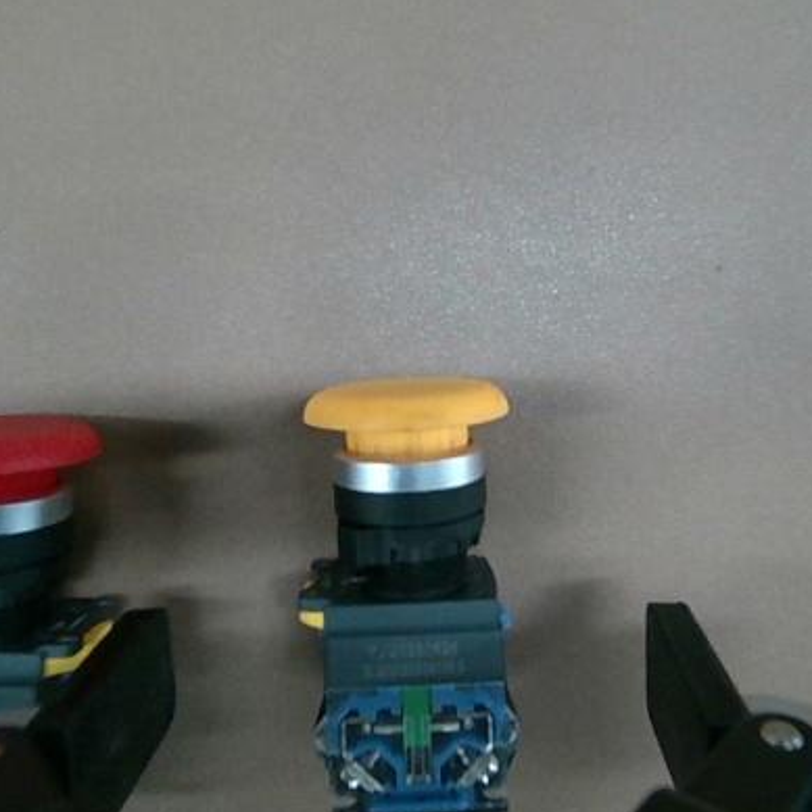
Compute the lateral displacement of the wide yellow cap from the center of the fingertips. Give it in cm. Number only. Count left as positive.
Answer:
-0.2
